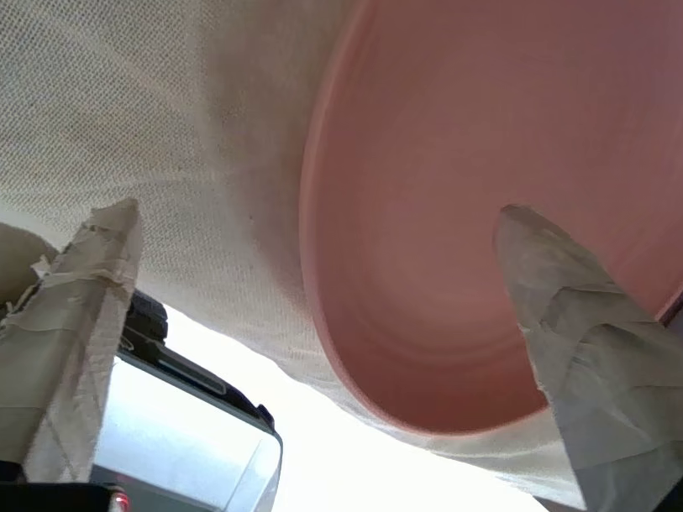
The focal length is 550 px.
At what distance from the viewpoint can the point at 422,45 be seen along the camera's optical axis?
0.14 metres

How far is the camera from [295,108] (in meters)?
0.13

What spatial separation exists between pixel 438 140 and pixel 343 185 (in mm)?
34

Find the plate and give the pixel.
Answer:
[535,152]

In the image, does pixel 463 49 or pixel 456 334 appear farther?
pixel 456 334

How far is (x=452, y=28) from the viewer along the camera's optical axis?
146 millimetres

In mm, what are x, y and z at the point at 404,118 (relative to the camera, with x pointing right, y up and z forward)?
(17, 38, 152)

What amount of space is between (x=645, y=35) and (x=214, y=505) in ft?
1.68

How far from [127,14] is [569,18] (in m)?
0.13

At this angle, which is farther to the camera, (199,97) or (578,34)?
(578,34)

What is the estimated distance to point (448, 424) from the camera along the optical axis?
0.629ft

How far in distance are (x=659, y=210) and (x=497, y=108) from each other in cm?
9.4

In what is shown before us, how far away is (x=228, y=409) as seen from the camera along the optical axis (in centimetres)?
48.6

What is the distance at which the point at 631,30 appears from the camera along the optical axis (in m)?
0.18

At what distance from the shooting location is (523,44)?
16.2cm

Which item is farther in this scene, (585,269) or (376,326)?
(376,326)

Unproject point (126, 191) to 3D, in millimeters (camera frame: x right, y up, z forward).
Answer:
(-51, 15, 126)

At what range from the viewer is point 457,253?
187 millimetres
